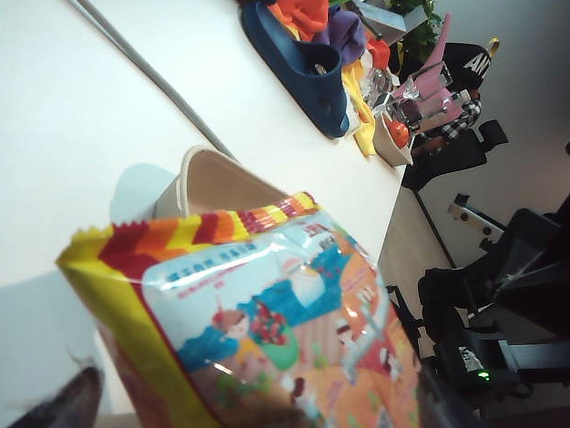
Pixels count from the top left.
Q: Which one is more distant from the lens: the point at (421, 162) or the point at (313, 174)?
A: The point at (421, 162).
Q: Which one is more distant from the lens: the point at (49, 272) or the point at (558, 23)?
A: The point at (558, 23).
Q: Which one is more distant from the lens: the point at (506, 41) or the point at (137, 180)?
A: The point at (506, 41).
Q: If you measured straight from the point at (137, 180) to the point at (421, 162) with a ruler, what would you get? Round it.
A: Approx. 3.27 m.
